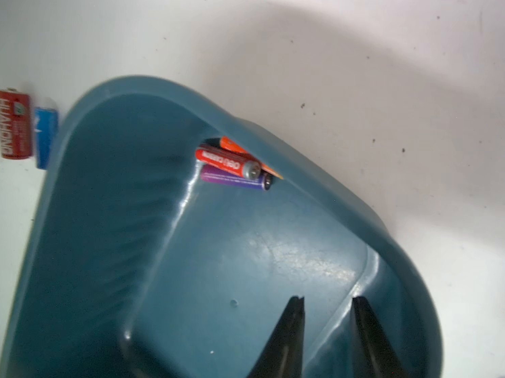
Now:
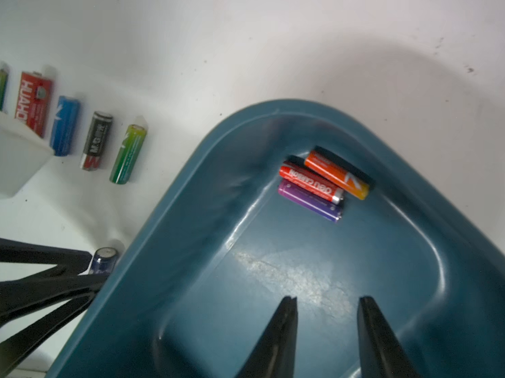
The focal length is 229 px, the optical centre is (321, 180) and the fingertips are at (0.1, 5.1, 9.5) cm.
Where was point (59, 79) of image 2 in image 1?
[33, 90]
